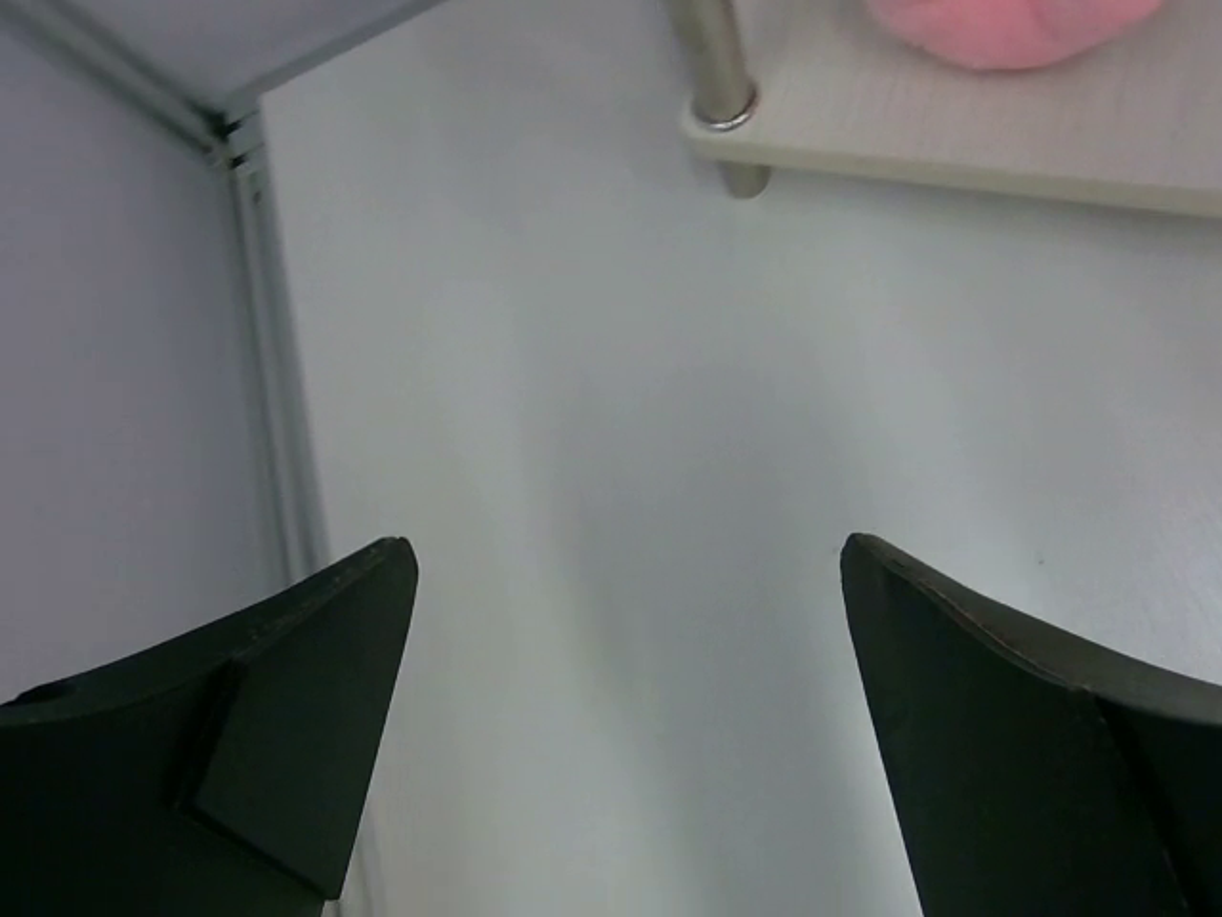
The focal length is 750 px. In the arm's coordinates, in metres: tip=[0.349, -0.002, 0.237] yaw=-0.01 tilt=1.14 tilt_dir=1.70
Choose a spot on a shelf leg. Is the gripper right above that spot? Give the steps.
Shelf leg: at (718, 58)
Going straight down, the gripper lands at: (766, 607)
Gap right in the image ≈ 0.006 m, ignoring height (the point only appears left of the landing spot because of the viewpoint)
Gap up in the image ≈ 0.208 m
Image right, in the arm's axes = (cos(yaw), sin(yaw)) = (cos(-0.01), sin(-0.01)) = (1.000, -0.010)
Image up, in the arm's axes = (-sin(yaw), cos(yaw)) = (0.010, 1.000)
Move = gap right · image right + gap up · image up = 0.006 · (1.000, -0.010) + 0.208 · (0.010, 1.000) = (0.008, 0.208) m
Goal = tip + move = (0.349, -0.002) + (0.008, 0.208) = (0.357, 0.206) m
Distance to move = √(0.008² + 0.208²) = 0.208 m
Lined up (within 0.02 m)? 0.208 ≥ 0.02, so no
